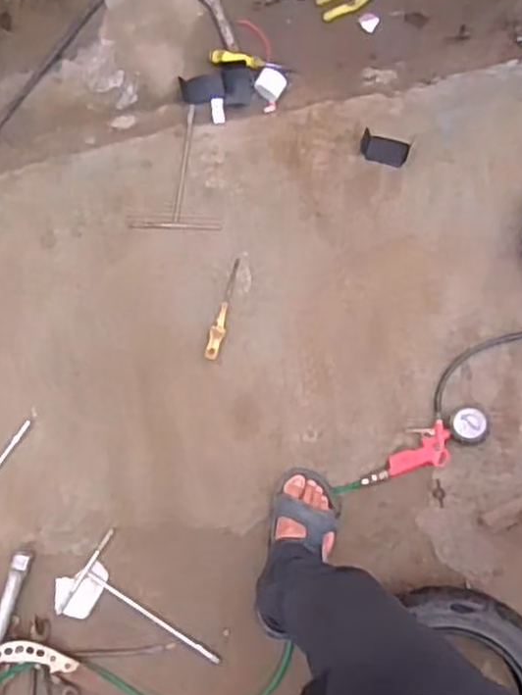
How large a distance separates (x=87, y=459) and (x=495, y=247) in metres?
0.881

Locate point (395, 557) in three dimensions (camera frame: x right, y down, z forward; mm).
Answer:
(240, 375, 1291)

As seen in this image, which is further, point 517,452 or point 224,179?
point 224,179

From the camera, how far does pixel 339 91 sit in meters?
1.540

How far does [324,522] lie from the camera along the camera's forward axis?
127.2cm

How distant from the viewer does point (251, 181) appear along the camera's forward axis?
1.487m

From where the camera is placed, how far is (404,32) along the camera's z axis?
1.568 m

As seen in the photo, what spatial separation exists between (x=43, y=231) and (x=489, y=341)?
2.955ft

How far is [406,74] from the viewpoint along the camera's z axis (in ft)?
5.085

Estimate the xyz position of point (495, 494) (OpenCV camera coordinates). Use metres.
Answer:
(0.418, 0.262, 1.292)

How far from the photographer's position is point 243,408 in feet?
4.441

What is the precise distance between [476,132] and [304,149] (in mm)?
349

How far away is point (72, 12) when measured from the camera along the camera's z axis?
5.195 ft

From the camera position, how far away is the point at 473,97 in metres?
1.516

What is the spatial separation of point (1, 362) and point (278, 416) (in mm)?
547

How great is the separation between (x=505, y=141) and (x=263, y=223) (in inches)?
20.38

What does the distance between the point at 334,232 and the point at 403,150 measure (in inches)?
9.05

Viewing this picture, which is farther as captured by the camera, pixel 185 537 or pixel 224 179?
pixel 224 179

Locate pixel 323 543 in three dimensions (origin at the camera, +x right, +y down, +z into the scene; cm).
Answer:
(10.8, 34.3, 126.3)

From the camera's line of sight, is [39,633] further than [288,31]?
No

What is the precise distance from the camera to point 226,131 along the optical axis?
1531 mm
